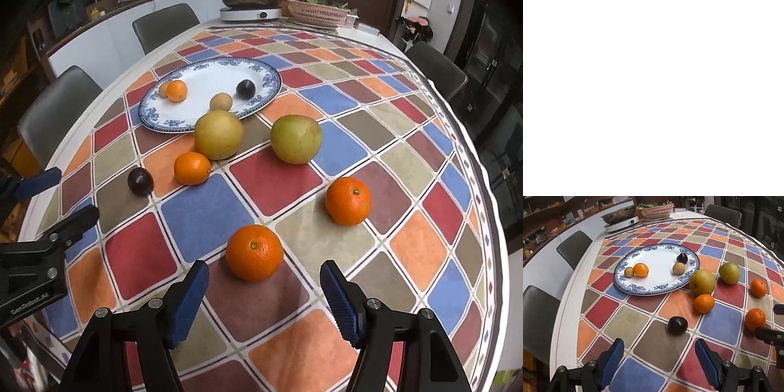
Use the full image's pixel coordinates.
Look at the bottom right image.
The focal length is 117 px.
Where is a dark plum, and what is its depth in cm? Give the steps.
Pixel: (677, 325)
Endpoints: (667, 323), (687, 328)
Size in pixels = √((687 − 667)² + (328 − 323)²) = 21 px
True size ≈ 3.0 cm
Distance from the camera = focal length × true size / size in pixels = 117 × 3.0 / 21 = 16.7 cm
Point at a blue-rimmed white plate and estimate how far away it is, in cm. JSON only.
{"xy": [657, 289], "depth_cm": 22.2}
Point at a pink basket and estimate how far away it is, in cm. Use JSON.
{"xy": [656, 212], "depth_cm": 54.3}
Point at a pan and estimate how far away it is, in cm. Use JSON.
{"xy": [619, 214], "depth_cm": 51.3}
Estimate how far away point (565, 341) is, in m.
0.20
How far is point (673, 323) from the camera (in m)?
0.17
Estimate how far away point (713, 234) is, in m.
0.38
